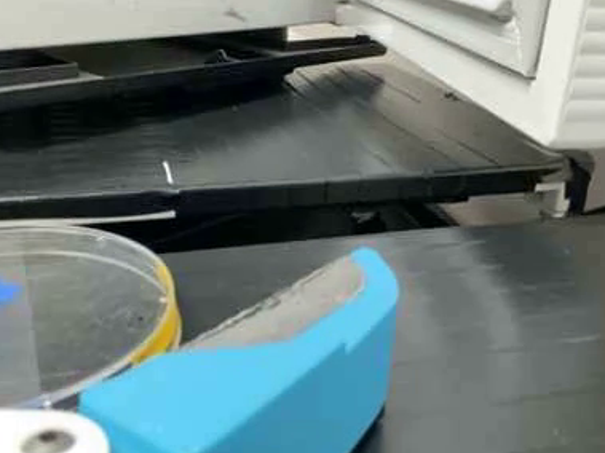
**Question:** The spot at pixel column 596, row 353 and the spot at pixel column 506, row 128: distance, in centimetres?
**Answer:** 23.4cm.

**Question:** What depth does the camera see the spot at pixel column 597, row 350 at, in centimetres?
**Answer:** 17.8cm.

**Question:** Ranking the spot at pixel column 596, row 353 and the spot at pixel column 506, row 128 by distance from the camera, which comes out farther?
**Answer:** The spot at pixel column 506, row 128.

**Question:** Nearer to camera: the spot at pixel column 390, row 136, or the spot at pixel column 506, row 394?
**Answer:** The spot at pixel column 506, row 394.

